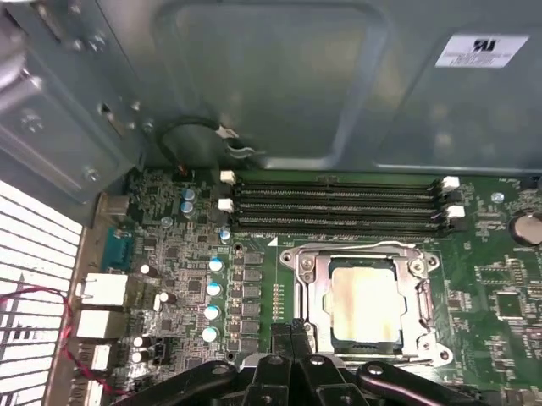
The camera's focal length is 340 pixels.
The distance between the lens and point [527, 222] is 22.0 centimetres.
Between point [356, 80] and the cpu cover @ [310, 293], the one that comes first in depth is point [356, 80].
Relative to the camera, the case wall @ [279, 77] sits at a depth of 15.8 centimetres.
The Euclidean distance from the case wall @ [279, 77] to the cpu cover @ [310, 293] measures 12.5 centimetres.
Between point [74, 330] and point [514, 62], the one more in the foreground is point [514, 62].
From where the picture was taken, point [375, 202] is about 22.8 centimetres away.
In camera coordinates, point [420, 322] has a depth of 20.0 centimetres.
